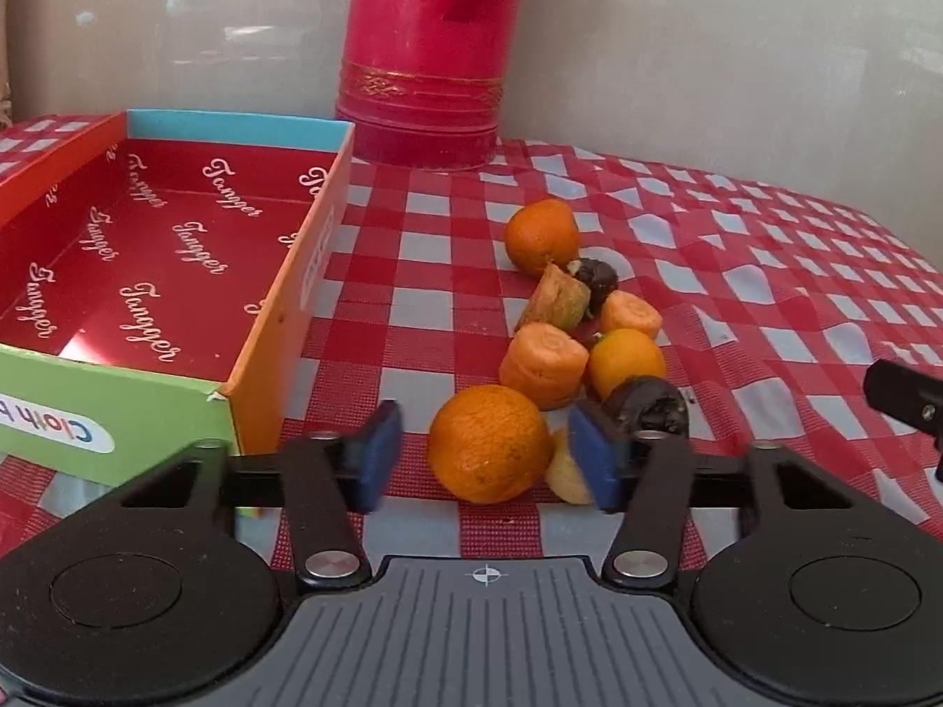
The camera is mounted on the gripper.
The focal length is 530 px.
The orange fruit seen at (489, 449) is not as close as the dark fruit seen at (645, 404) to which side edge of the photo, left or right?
right

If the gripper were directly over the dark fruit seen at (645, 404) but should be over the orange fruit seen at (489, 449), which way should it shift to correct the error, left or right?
left

